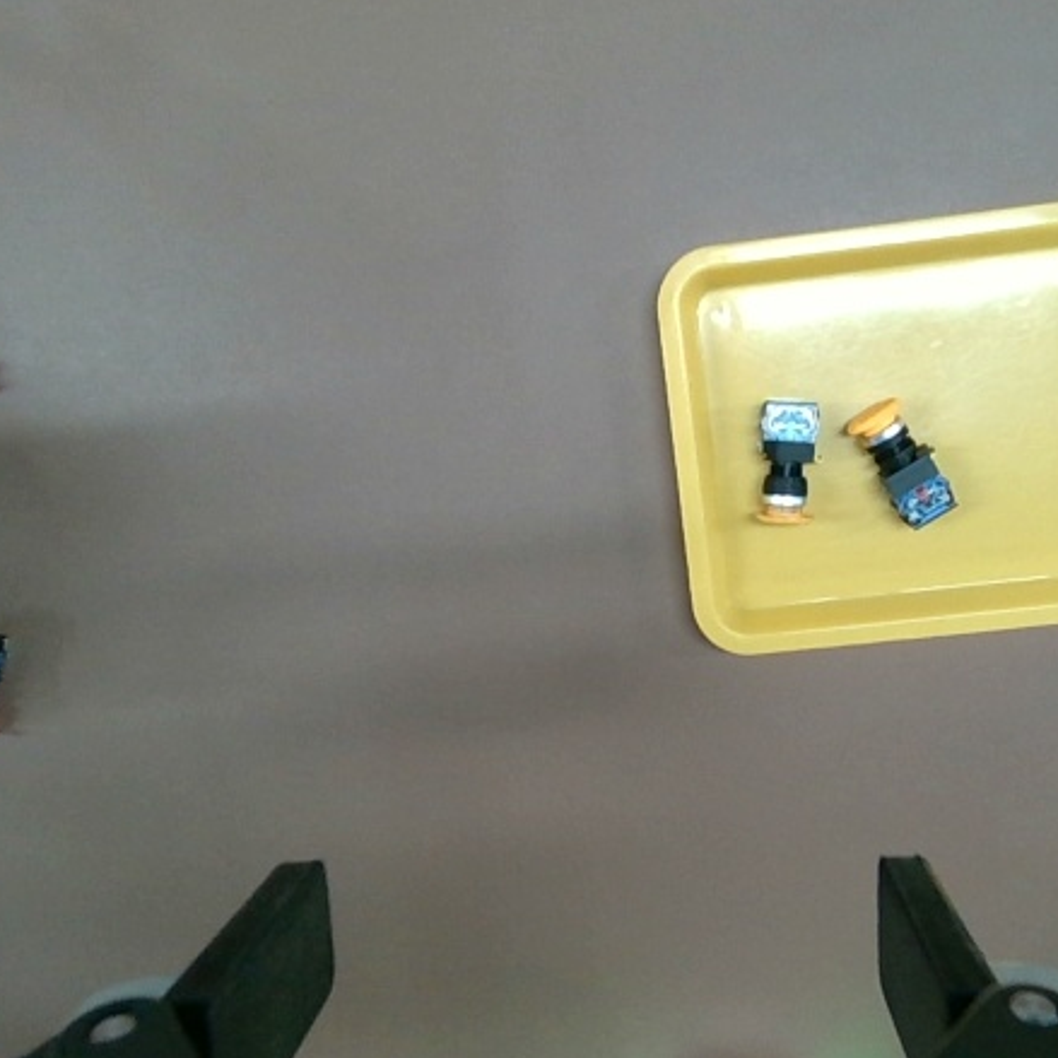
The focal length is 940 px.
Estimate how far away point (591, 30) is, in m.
0.584
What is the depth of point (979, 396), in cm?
61.4
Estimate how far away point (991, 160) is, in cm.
58.5
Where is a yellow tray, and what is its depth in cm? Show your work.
Pixel: (1032, 333)
Edge pixels: (922, 223), (965, 631)
Size in pixels = sqrt((965 - 922)^2 + (631 - 223)^2) = 410 px
Physical size: about 26.3 cm
Depth = focal length * physical size / size in pixels = 940 * 26.3 / 410 = 60.3 cm
